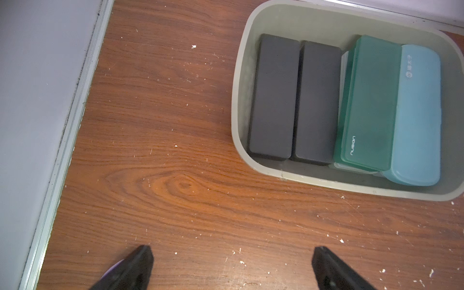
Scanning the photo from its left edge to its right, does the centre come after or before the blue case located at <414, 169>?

Before.

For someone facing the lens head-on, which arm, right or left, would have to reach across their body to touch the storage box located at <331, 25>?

Right.

